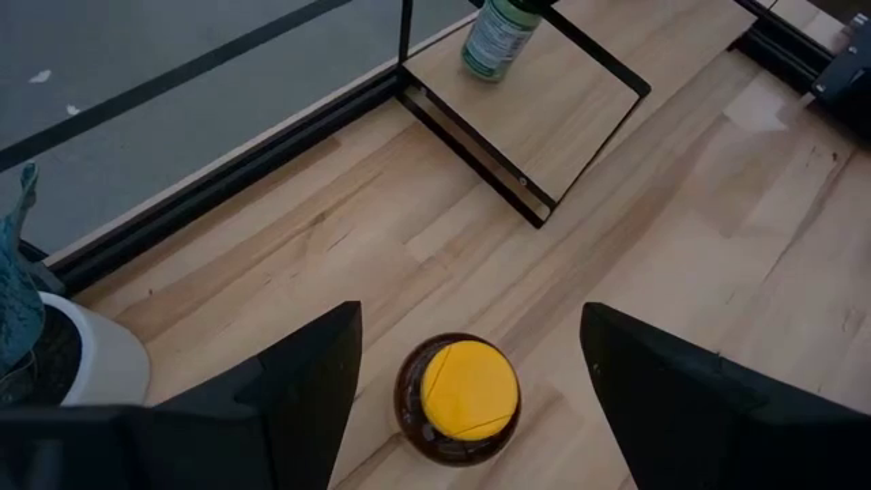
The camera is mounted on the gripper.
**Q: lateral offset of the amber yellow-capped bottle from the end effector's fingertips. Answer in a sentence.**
The off-center distance of the amber yellow-capped bottle from the gripper centerline is 0.001 metres left.

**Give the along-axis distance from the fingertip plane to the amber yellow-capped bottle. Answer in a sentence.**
Along where the gripper points, the separation between its tips and the amber yellow-capped bottle is 0.077 metres.

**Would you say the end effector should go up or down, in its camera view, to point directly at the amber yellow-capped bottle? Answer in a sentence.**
In the wrist camera image, pointing straight at the amber yellow-capped bottle requires the gripper to move down.

